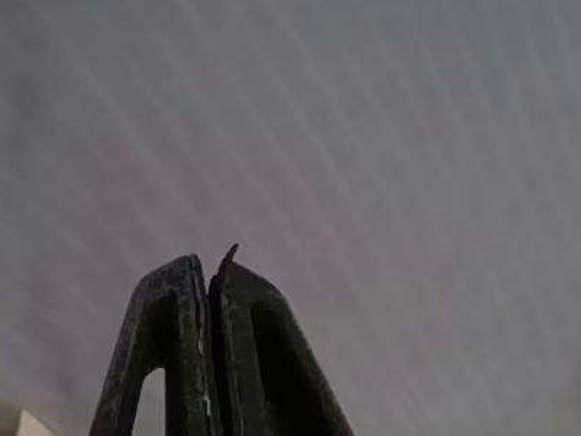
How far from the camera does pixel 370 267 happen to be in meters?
0.217

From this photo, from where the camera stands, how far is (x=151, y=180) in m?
0.171

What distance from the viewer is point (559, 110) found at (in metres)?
0.231

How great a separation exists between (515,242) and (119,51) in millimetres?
121

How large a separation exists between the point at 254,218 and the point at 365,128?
3.0cm

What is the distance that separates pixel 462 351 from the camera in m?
0.250

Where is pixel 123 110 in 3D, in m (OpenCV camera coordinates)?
(-0.029, -0.018, 0.162)

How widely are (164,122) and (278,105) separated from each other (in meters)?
0.025

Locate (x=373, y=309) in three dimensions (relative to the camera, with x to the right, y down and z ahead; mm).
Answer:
(18, 22, 224)

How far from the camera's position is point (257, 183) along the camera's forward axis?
0.617 ft

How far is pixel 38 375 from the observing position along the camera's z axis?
17.9cm

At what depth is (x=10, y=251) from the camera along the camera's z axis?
0.518 feet

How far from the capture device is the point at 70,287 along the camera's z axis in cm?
17.0

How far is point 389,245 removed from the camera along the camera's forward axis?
0.217 m

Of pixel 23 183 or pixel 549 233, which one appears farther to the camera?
pixel 549 233

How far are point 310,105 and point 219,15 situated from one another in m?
0.029

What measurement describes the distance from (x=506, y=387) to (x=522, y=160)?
0.234 ft

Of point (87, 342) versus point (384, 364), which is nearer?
point (87, 342)

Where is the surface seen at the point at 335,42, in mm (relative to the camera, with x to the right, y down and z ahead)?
(7, -33, 187)

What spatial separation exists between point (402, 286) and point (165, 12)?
9.4cm
